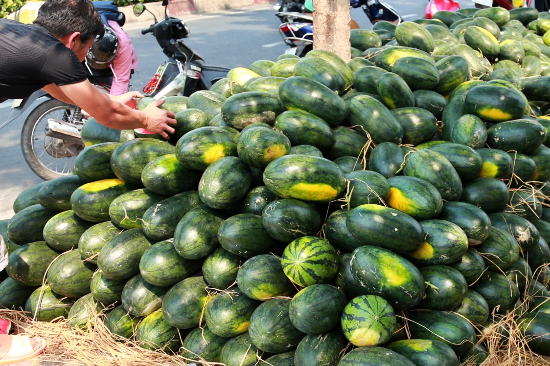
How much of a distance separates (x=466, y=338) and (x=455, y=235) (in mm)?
477

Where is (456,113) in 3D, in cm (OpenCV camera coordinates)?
(116, -45, 393)

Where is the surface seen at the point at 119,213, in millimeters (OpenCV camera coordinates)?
(-834, 165, 3393)

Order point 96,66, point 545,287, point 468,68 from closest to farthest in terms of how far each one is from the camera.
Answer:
point 545,287, point 468,68, point 96,66

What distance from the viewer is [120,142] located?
389 cm

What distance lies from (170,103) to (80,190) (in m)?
0.85

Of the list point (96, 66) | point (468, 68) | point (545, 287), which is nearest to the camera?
point (545, 287)

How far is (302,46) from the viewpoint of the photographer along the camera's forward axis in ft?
27.2

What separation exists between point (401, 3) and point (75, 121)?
15340 mm

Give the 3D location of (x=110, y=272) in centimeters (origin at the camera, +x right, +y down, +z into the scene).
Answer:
(-85, 47, 328)

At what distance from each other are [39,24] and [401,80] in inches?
82.6

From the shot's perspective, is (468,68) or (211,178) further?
(468,68)

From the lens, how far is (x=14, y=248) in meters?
3.83

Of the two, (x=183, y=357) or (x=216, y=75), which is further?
(x=216, y=75)

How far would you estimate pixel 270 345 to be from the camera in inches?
110

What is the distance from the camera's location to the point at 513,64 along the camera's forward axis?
4974mm

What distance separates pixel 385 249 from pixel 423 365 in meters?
0.53

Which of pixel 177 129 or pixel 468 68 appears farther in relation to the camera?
pixel 468 68

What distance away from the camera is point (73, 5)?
10.6 ft

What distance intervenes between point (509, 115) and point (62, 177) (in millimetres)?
2797

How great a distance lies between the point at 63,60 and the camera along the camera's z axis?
2.98m

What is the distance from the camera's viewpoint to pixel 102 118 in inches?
125

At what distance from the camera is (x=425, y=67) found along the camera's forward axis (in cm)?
416
